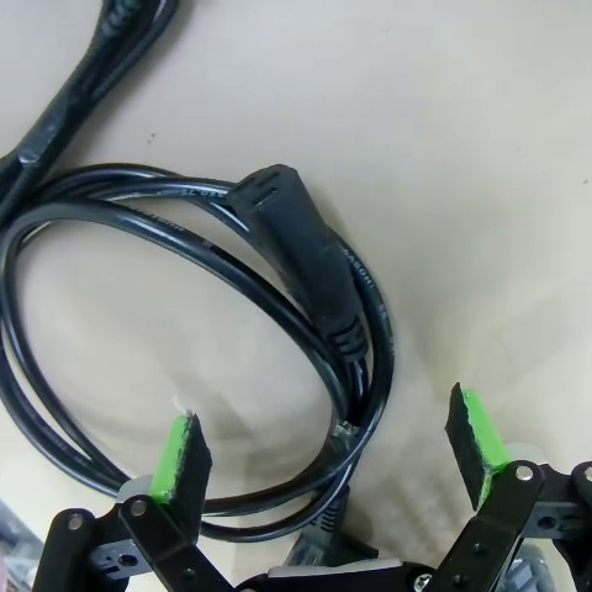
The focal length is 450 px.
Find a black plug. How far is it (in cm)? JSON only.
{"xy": [308, 265], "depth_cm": 10.5}
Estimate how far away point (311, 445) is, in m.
0.168
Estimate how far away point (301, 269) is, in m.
0.105
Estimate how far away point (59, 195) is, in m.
0.121
